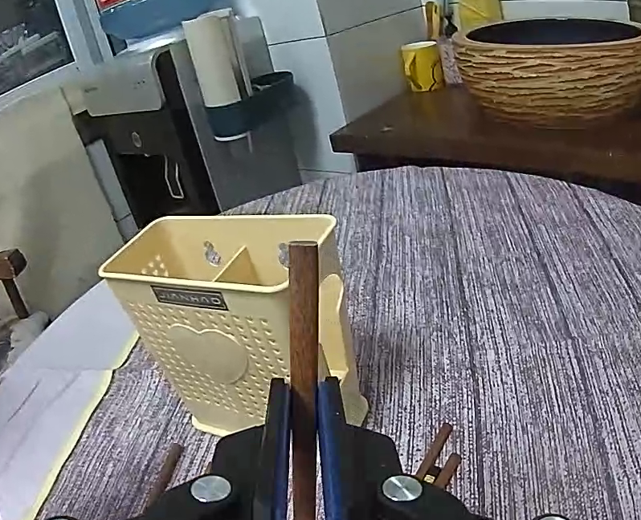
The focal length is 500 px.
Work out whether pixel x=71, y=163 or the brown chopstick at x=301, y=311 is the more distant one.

Pixel x=71, y=163.

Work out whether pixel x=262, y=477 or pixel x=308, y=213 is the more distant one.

Pixel x=308, y=213.

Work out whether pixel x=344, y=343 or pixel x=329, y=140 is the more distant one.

Pixel x=329, y=140.

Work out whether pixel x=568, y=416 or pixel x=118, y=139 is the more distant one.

Pixel x=118, y=139.

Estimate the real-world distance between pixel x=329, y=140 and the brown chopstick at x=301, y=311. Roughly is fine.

96 cm.

